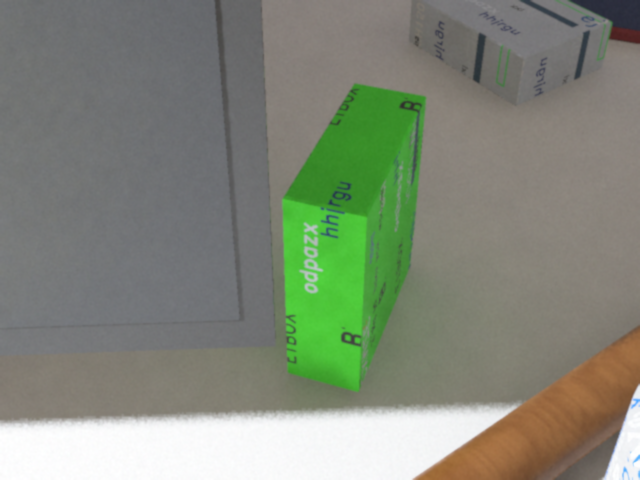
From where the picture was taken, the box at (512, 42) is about 47 centimetres away.
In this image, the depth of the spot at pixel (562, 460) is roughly 29 centimetres.
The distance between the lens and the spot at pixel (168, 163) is 20 centimetres.
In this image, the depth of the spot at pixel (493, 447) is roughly 28 centimetres.
